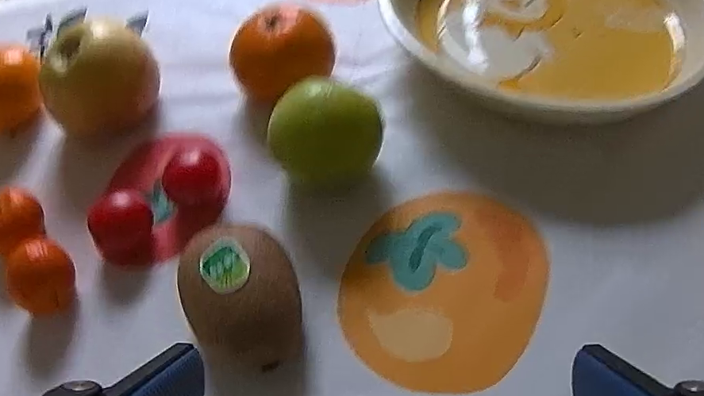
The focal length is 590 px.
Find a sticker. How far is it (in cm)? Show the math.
Pixel: (225, 264)
Edges: (205, 282), (244, 251)
Size in the image = sqrt((244 - 205)**2 + (282 - 251)**2) = 50 px
True size ~ 2.0 cm
Distance = focal length * true size / size in the image = 590 * 2.0 / 50 = 23.6 cm
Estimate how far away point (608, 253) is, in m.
0.259
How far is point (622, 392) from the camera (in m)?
0.106
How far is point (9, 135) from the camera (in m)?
0.343
